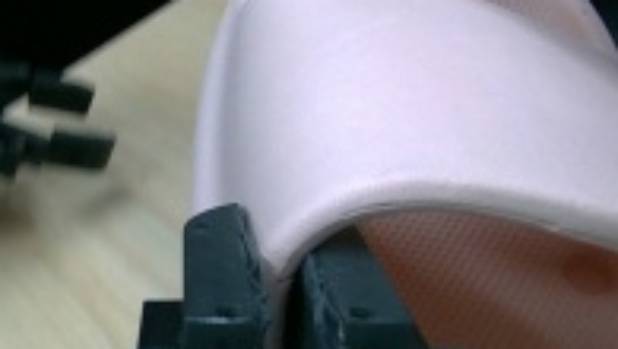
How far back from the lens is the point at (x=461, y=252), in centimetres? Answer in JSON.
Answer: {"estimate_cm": 18.7}
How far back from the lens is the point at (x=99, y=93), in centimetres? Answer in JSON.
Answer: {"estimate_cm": 49.0}
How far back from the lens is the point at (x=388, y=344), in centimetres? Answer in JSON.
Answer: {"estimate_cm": 7.5}
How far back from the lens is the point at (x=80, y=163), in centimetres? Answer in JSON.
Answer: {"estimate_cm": 37.9}
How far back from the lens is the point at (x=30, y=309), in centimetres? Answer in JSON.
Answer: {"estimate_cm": 34.9}
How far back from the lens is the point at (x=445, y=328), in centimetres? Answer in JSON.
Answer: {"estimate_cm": 17.8}
